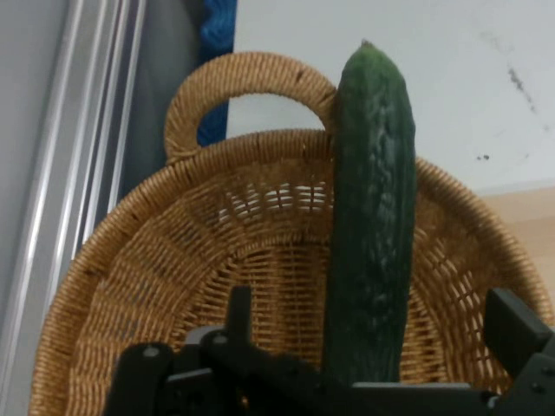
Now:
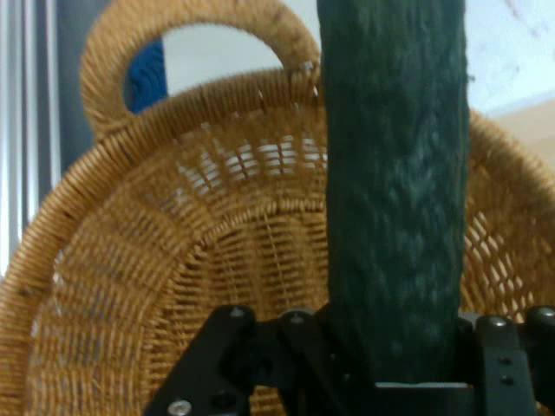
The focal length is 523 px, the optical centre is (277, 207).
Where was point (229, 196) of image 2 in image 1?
[263, 221]
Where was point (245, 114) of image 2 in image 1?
[289, 160]
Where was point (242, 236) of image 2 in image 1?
[268, 256]
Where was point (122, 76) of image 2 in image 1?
[199, 120]
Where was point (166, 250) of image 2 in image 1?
[204, 257]
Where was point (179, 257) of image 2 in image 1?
[213, 265]
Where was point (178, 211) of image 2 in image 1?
[219, 227]
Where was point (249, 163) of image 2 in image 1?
[285, 198]
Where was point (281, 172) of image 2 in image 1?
[310, 210]
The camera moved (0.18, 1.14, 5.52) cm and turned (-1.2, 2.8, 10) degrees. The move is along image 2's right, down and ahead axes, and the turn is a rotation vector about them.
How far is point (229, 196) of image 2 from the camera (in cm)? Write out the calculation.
Match in image 1: (263, 221)
Lens distortion: small
Without the rotation = (263, 221) rotated by (1.2, -2.8, -10) degrees = (239, 215)
Disparity in y = 215 − 196 = 19 px
Pixels from centre = 215 − 207 = 8 px
Depth = (focal length × move down − pixels from centre × move ahead) / disparity = (523 × 1.14 − 8 × 5.52) / 19 = (596.22 − 44.16) / 19 = 552.06 / 19 = 29.1 cm
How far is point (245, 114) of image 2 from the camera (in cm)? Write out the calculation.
Match in image 1: (289, 160)
Lens distortion: small
Without the rotation = (289, 160) rotated by (1.2, -2.8, -10) degrees = (254, 150)
Disparity in y = 150 − 114 = 36 px
Pixels from centre = 150 − 207 = -57 px
Depth = (focal length × move down − pixels from centre × move ahead) / disparity = (523 × 1.14 − (-57) × 5.52) / 36 = (596.22 − (-314.64)) / 36 = 910.86 / 36 = 25.3 cm
